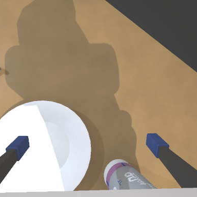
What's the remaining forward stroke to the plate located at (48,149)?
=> Approx. 7.7 cm.
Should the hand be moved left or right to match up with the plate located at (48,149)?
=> Left.
